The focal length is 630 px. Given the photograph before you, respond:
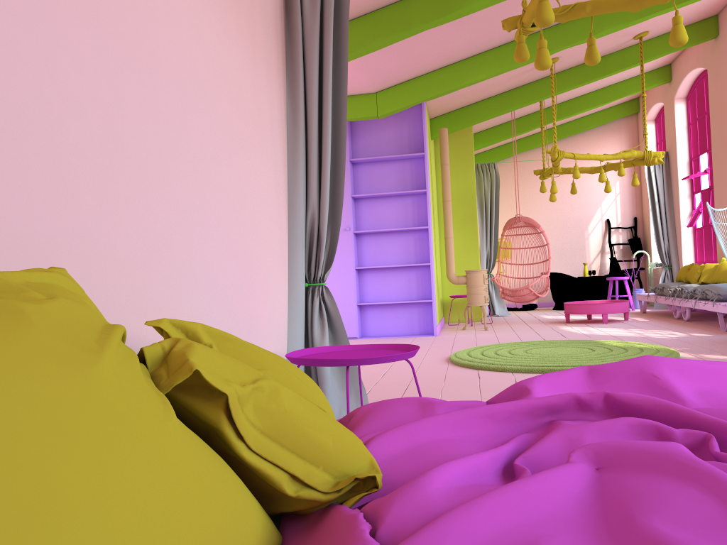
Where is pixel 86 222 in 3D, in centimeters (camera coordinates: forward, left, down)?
(165, 73, -15)

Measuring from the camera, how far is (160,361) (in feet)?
3.69

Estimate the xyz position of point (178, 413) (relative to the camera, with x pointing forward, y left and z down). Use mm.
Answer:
(1157, 340, 246)

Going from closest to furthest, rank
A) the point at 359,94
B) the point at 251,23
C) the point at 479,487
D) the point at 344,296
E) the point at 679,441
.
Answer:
1. the point at 479,487
2. the point at 679,441
3. the point at 251,23
4. the point at 359,94
5. the point at 344,296

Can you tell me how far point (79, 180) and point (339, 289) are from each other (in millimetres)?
6593

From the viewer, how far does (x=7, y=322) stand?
82cm

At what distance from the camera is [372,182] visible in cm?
837

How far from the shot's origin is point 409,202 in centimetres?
829

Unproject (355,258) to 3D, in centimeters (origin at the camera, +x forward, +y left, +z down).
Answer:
(824, 11, -28)

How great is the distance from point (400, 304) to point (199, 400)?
7.27 metres

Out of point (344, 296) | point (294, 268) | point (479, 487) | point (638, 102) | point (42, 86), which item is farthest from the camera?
point (638, 102)

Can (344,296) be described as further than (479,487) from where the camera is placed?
Yes

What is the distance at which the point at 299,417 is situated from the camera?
121 cm

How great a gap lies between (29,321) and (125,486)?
286mm

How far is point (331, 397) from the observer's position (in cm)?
339

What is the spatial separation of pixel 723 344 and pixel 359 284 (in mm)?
4293

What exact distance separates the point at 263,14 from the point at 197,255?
5.24ft

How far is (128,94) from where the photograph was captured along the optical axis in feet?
6.22

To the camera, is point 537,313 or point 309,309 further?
point 537,313

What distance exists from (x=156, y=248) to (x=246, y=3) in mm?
1574

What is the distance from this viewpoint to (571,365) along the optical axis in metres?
4.68

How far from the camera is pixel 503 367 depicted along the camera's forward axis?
15.9ft

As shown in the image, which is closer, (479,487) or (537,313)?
(479,487)
